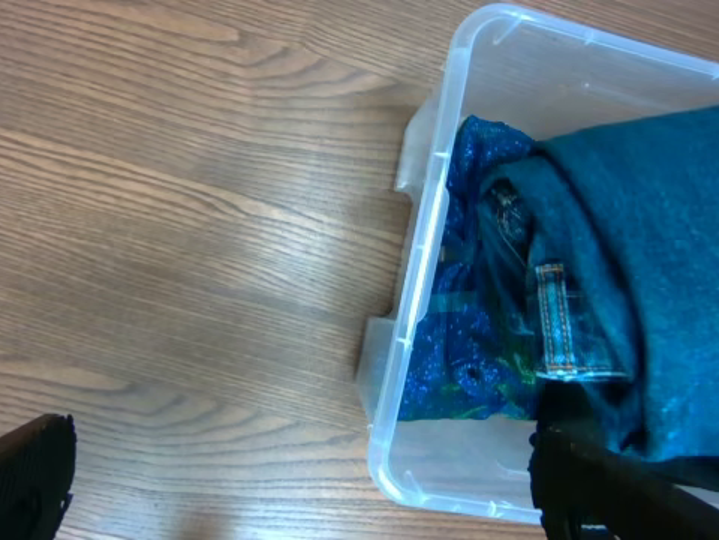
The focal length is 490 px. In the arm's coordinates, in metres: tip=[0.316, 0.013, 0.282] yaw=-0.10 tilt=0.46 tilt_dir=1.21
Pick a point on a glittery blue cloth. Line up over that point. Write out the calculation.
Glittery blue cloth: pixel (471, 377)
Going straight down, the gripper lands at: (259, 309)
Gap right in the picture: about 0.142 m
Gap up in the picture: about -0.039 m
Picture right, in the arm's axes = (cos(yaw), sin(yaw)) = (cos(-0.10), sin(-0.10)) = (0.995, -0.100)
Picture up, in the arm's axes = (-sin(yaw), cos(yaw)) = (0.100, 0.995)
Move = gap right * picture right + gap up * picture up = 0.142 * (0.995, -0.100) + (-0.039) * (0.100, 0.995) = (0.137, -0.053) m
Goal = tip + move = (0.316, 0.013) + (0.137, -0.053) = (0.453, -0.040) m
Distance to move = sqrt(0.137^2 + (-0.053)^2) = 0.147 m
Lined up already (within 0.02 m)? 0.147 >= 0.02, so no
